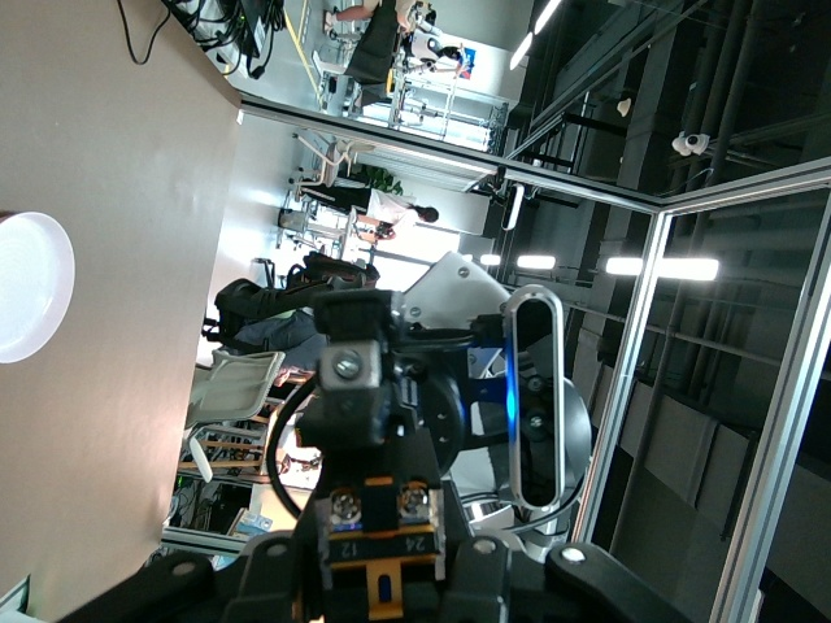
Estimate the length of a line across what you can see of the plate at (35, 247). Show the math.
Physical size ≈ 18.7 cm
Opposite edges: (37, 213), (37, 351)
Size in pixels = 351 - 213 = 138 px
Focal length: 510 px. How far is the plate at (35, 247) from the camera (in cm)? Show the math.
Distance from the camera = focal length × physical size / size in pixels = 510 × 18.7 / 138 = 69.1 cm
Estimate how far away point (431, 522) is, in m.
0.14
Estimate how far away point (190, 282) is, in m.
1.23
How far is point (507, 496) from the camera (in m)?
0.33
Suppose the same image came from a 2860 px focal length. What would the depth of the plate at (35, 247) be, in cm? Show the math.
Distance from the camera = focal length × physical size / size in pixels = 2860 × 18.7 / 138 = 387.6 cm
